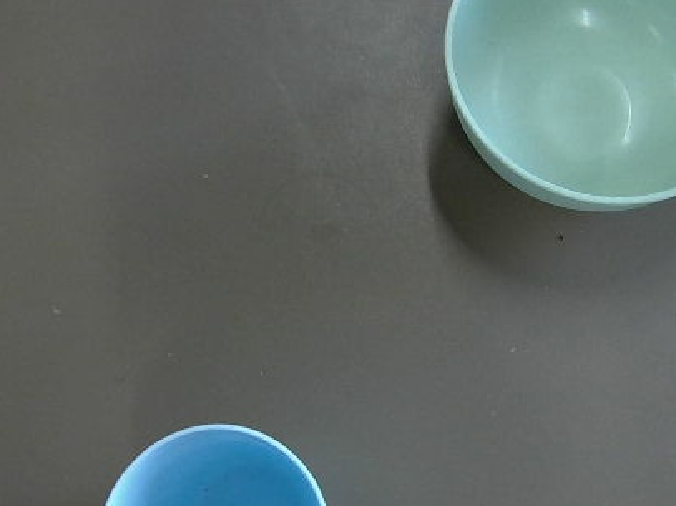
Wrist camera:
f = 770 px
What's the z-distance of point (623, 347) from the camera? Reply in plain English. In this image, the depth of point (623, 347) is roughly 34 cm.
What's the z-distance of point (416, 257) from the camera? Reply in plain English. In this image, the depth of point (416, 257) is roughly 36 cm.
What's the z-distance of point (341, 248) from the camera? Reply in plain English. In this image, the depth of point (341, 248) is roughly 36 cm.
